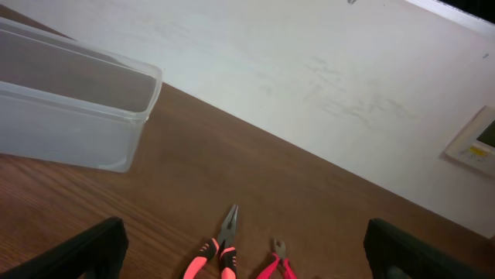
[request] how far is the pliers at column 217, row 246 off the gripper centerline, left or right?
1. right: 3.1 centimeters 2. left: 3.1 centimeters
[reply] 2
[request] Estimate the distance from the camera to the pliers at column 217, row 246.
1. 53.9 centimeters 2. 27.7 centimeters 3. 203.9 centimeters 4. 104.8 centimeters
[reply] 2
